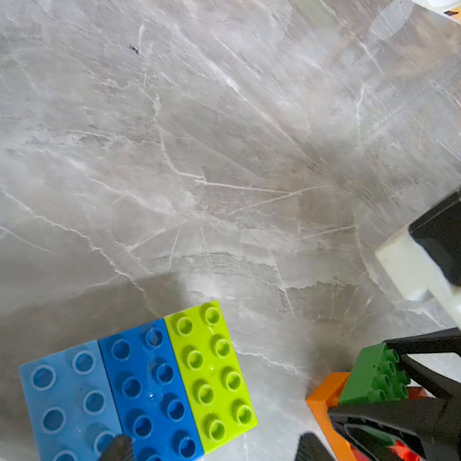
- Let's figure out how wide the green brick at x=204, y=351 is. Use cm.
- ~3.0 cm
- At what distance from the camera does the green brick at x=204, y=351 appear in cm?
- ~16.6 cm
